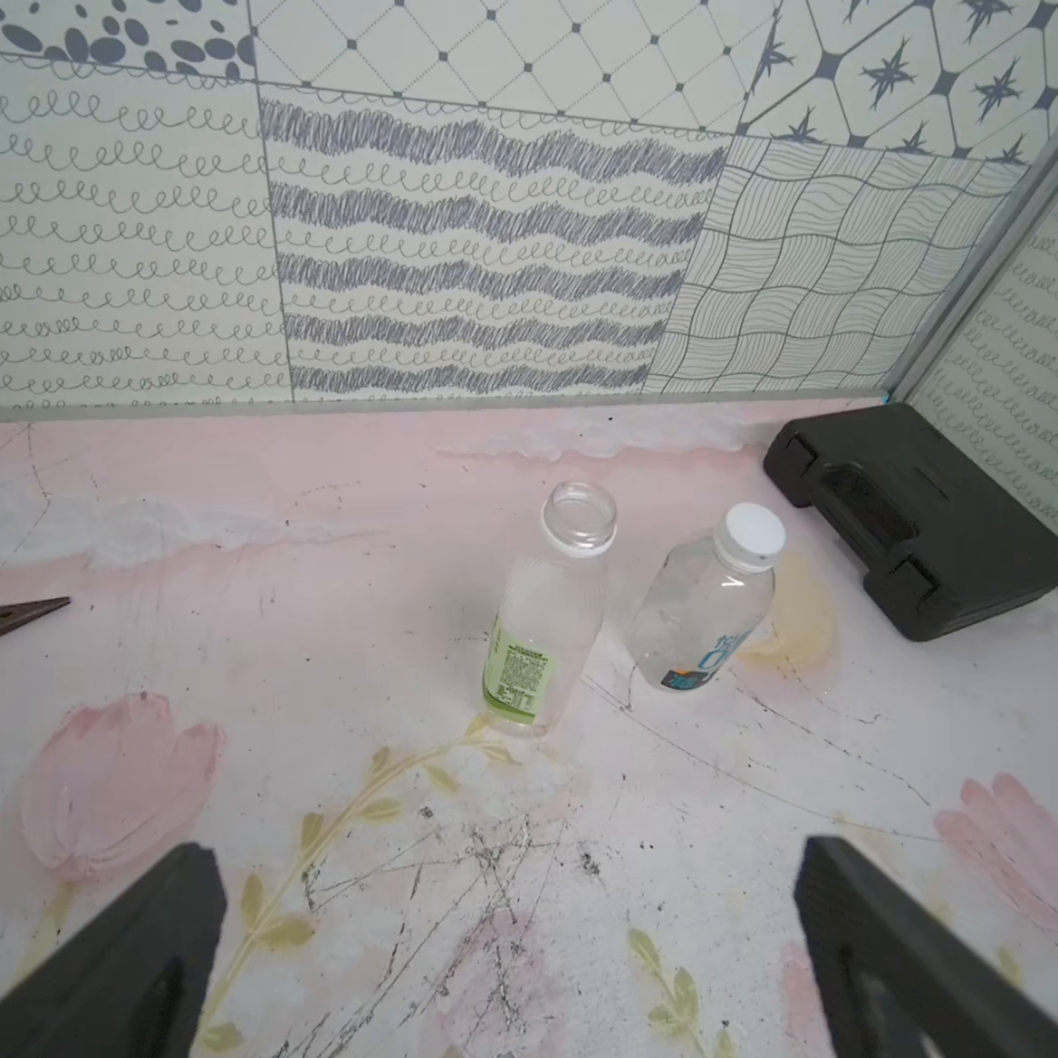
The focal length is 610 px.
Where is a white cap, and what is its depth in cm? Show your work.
Position in the image: (752, 533)
Opposite edges: (719, 522), (779, 552)
Size in the image = √((779 - 719)² + (552 - 522)²) = 67 px
True size ≈ 4.0 cm
Distance from the camera = focal length · true size / size in the image = 610 · 4.0 / 67 = 36.4 cm
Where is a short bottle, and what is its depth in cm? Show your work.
Position in the image: (553, 601)
Opposite edges: (505, 594), (601, 624)
Size in the image = √((601 - 505)² + (624 - 594)²) = 101 px
True size ≈ 5.7 cm
Distance from the camera = focal length · true size / size in the image = 610 · 5.7 / 101 = 34.4 cm
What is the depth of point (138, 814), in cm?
37.3
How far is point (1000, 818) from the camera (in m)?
0.460
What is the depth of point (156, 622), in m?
0.454
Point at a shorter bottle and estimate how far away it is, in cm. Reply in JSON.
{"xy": [710, 594], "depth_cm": 40.6}
